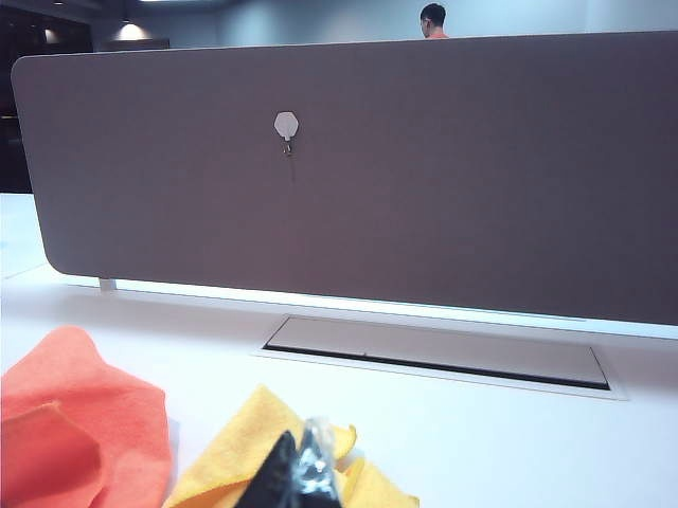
* **viewer distance to the spot at (164, 370):** 522 mm.
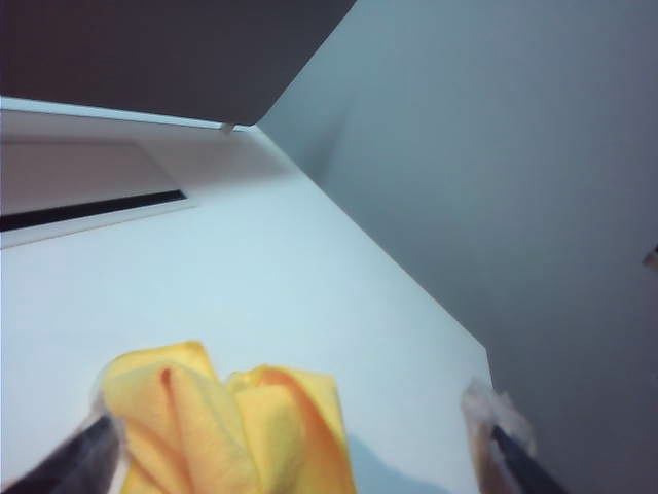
* **viewer distance to the spot at (183, 276):** 450 mm.
